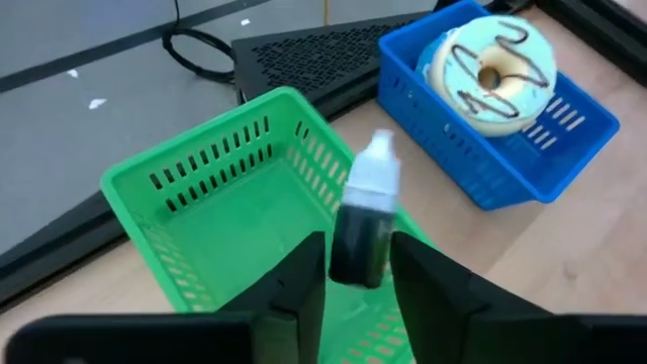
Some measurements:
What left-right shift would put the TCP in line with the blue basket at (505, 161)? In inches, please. right by 3.9
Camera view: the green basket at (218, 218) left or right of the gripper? left
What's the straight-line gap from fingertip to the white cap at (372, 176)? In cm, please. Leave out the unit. 2.4
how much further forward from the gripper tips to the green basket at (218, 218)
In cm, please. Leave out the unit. 8.8
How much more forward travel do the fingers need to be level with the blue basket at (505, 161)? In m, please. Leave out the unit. 0.093
